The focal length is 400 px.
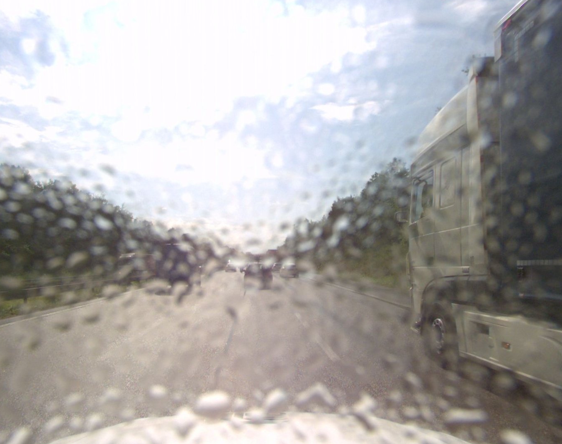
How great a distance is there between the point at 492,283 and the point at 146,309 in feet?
36.0

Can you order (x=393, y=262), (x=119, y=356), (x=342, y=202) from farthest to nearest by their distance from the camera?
(x=342, y=202) > (x=393, y=262) > (x=119, y=356)

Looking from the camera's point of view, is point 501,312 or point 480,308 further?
point 480,308

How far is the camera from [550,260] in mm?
3768

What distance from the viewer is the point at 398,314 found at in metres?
11.3

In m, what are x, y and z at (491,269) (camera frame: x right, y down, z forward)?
(2.32, 0.54, 4.66)

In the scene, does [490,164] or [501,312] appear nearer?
[501,312]

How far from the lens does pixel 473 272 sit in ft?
16.4

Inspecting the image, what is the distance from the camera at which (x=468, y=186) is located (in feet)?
17.4

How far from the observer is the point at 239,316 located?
11.2m

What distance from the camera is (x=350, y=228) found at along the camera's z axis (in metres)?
59.5

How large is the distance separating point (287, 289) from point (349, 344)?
15.2 meters

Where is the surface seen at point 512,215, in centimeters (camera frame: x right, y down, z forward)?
(257, -5, 475)

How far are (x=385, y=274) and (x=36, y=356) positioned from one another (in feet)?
105

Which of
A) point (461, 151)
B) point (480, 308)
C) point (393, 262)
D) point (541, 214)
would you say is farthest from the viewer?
point (393, 262)

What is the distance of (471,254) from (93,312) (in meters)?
10.9

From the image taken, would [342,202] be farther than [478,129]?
Yes

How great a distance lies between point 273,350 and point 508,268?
12.4 ft

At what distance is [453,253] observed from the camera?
550 centimetres

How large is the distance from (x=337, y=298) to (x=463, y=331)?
38.9 feet

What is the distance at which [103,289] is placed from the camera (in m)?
20.4

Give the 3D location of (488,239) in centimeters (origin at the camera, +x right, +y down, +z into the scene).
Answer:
(233, 22, 476)

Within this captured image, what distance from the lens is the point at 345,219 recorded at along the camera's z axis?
6857 cm
